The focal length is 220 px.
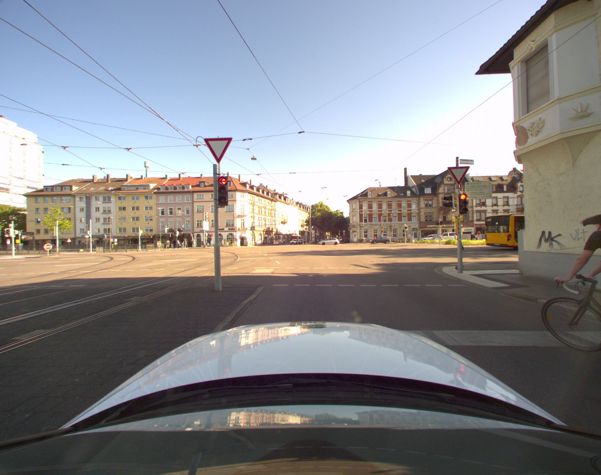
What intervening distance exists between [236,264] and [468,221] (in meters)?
63.8

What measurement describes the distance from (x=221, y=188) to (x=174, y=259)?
12890 millimetres

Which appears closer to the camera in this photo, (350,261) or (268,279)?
(268,279)

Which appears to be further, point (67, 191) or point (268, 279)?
point (67, 191)

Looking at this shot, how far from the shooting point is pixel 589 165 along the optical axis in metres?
5.76

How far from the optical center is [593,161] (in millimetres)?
5693

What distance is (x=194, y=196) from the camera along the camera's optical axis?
5830 centimetres

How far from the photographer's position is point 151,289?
21.3ft

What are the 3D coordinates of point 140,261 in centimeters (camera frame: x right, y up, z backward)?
(-1182, -178, -1615)

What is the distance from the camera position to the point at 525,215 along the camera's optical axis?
7.51m

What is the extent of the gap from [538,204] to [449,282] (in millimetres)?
3664

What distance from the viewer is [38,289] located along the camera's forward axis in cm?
683

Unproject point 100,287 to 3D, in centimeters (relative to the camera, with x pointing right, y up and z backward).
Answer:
(-636, -157, -699)

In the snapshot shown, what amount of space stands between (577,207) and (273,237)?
7127 centimetres

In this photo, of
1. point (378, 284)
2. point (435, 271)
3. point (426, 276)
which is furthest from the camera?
point (435, 271)

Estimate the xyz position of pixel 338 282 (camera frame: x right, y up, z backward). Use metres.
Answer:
(1.11, -1.51, -7.34)

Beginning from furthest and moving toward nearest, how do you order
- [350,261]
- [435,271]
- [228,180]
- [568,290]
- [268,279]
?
[350,261] > [435,271] > [268,279] > [228,180] > [568,290]

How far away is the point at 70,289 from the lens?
685 cm

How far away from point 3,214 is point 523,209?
4341 inches

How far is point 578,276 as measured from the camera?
2.95m

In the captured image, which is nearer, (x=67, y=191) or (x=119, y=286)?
(x=119, y=286)

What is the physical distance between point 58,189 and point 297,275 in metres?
83.9

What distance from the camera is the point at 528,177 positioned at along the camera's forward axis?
7379 mm
